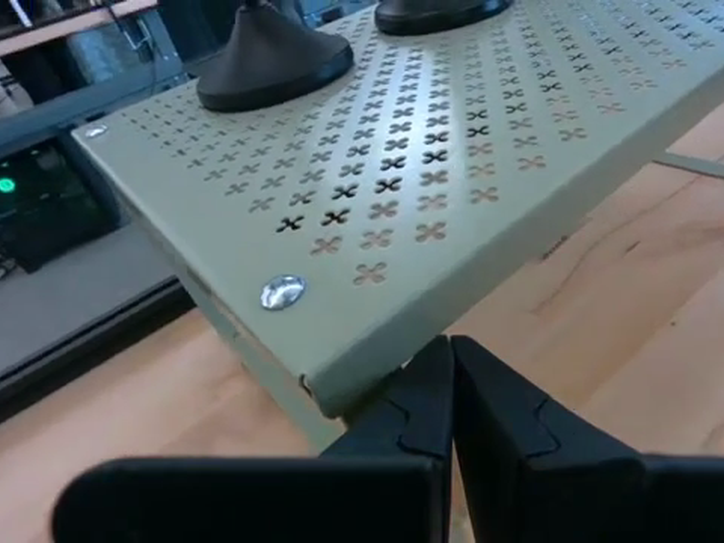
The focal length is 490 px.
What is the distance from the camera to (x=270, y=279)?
10.8cm

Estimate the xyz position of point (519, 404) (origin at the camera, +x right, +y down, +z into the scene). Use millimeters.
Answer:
(23, 20, 70)

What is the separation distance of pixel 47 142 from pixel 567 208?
102.18 inches

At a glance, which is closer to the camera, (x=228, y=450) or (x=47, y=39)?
(x=228, y=450)

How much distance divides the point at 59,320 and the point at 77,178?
71.2 centimetres

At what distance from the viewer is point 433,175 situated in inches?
4.94

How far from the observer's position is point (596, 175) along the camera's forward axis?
0.377 feet

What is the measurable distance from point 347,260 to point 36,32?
2.680 m

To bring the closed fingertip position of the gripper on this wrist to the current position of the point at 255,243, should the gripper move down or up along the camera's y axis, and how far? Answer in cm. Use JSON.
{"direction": "up", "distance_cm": 2.7}

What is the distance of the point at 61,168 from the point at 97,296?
662mm

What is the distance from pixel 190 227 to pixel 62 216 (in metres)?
2.583

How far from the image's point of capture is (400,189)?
0.405 ft

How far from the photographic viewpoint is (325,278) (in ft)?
0.341

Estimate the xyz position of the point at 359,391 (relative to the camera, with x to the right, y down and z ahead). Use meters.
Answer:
(0.000, 0.022, 0.091)

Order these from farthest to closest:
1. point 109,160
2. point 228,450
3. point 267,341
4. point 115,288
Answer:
point 115,288, point 228,450, point 109,160, point 267,341

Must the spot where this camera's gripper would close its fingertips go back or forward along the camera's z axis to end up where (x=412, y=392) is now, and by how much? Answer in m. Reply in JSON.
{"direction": "back", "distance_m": 0.032}

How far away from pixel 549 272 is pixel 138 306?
0.897 ft

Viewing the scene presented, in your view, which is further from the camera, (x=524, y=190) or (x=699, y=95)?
(x=699, y=95)

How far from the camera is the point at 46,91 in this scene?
235.6 centimetres

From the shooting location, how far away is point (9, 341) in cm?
196.2

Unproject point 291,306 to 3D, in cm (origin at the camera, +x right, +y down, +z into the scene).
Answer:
(-1.4, 0.7, 9.9)

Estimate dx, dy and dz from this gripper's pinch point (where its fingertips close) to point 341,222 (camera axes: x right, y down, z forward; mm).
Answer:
(-25, -32, 12)

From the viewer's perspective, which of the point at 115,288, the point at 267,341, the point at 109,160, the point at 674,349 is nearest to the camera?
the point at 267,341

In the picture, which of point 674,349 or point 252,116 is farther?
point 674,349

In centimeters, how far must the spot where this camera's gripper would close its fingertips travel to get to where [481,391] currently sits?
3.2

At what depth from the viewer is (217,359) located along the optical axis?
312 millimetres

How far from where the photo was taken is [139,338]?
13.64 inches
